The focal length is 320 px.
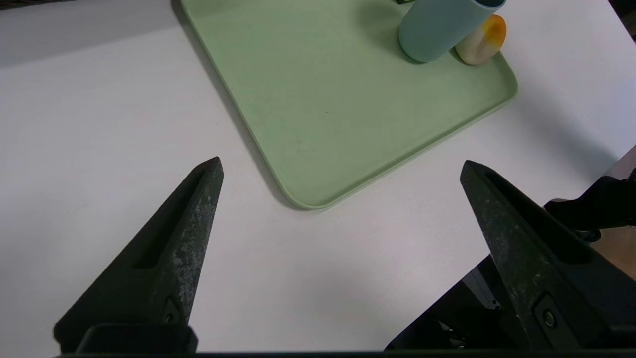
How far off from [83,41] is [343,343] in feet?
1.15

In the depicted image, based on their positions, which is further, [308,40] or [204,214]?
[308,40]

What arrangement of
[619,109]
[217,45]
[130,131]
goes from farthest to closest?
[619,109] > [217,45] > [130,131]

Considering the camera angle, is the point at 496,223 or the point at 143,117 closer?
the point at 496,223

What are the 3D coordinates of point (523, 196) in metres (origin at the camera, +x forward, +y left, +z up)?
(0.097, -0.063, -0.005)

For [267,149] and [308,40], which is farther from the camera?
[308,40]

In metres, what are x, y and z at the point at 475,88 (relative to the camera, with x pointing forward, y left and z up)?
(0.426, -0.211, 0.124)

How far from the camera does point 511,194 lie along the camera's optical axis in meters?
0.10

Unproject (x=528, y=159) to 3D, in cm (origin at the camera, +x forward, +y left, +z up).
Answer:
(42.8, -28.5, 2.9)

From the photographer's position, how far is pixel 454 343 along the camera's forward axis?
421mm

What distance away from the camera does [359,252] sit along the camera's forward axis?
0.31 meters

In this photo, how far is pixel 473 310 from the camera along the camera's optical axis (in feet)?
1.33

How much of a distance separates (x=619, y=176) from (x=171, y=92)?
2.068 feet

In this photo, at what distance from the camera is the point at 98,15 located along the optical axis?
0.29 metres

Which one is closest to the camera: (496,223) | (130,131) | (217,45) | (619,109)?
(496,223)

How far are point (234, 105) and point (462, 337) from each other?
1.303 ft

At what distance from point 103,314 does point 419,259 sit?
0.31m

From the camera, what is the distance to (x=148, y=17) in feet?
0.99

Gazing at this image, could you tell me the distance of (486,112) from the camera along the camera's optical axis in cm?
42.2

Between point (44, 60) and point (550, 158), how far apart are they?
58.4cm

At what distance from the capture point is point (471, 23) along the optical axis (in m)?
0.33

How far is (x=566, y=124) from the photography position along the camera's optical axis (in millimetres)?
476

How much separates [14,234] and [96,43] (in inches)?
6.73
